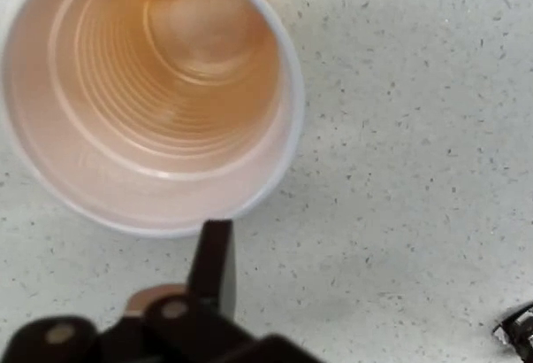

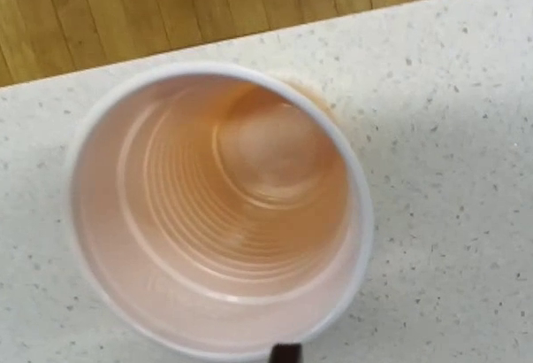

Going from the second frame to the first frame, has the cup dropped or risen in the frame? Risen
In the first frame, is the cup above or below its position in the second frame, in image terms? Above
